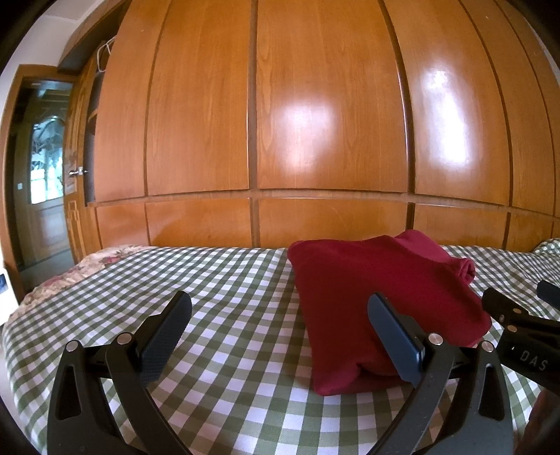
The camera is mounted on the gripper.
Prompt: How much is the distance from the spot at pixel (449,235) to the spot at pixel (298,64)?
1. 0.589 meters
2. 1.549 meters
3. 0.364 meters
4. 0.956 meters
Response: 1. 0.589 meters

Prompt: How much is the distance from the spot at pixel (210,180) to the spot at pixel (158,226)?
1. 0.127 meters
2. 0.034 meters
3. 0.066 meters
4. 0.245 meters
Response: 4. 0.245 meters

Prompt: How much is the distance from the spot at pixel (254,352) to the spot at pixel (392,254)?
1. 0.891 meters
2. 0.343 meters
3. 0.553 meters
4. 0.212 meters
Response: 4. 0.212 meters

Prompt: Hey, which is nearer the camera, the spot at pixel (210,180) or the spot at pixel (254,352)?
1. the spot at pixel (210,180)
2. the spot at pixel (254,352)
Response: 2. the spot at pixel (254,352)

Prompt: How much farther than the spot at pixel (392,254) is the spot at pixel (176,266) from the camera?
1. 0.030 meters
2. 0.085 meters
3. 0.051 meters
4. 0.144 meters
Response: 4. 0.144 meters

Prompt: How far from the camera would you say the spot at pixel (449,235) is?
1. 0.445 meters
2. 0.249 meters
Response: 1. 0.445 meters

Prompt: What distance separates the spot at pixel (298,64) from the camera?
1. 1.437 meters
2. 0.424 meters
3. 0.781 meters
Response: 2. 0.424 meters

